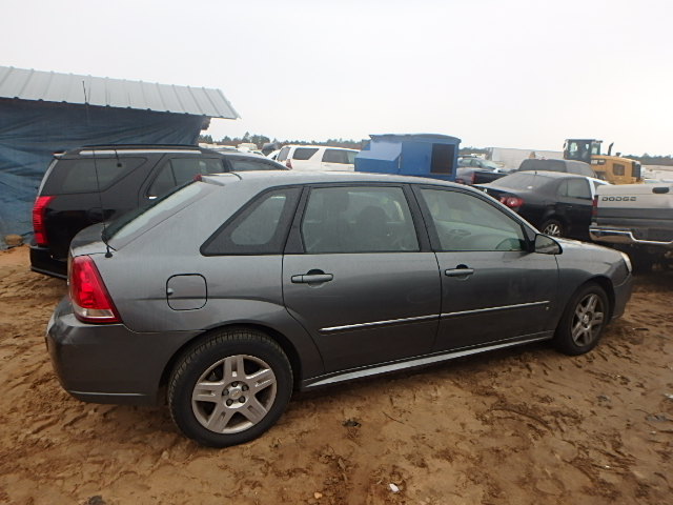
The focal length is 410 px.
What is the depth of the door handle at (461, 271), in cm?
262.5
